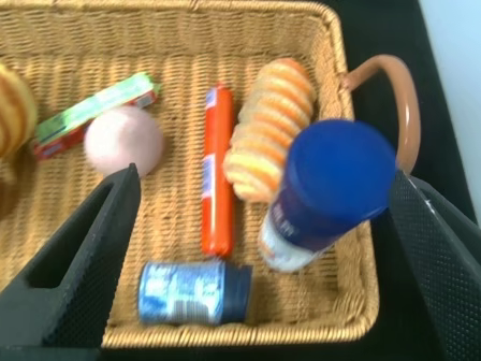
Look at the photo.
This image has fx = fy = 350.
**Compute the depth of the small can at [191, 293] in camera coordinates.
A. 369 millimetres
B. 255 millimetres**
B.

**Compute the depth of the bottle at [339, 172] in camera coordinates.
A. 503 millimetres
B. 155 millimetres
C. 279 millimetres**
B.

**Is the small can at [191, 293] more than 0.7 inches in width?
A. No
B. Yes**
B.

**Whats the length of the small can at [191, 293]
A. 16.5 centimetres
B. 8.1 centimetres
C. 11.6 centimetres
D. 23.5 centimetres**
B.

